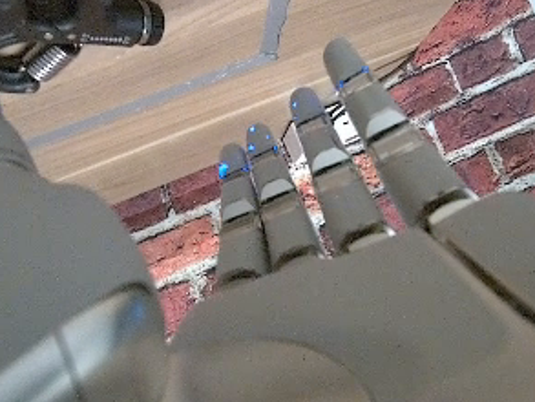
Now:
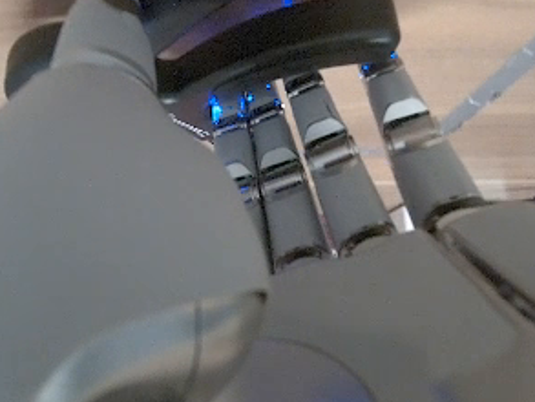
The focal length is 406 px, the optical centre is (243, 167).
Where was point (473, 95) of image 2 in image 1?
out of view
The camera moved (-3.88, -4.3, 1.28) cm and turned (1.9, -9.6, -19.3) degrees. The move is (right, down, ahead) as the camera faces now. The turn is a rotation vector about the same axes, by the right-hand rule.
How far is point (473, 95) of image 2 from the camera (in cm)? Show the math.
In image 1: out of view, so can't triangulate
Estimated depth ≈ 24.5 cm
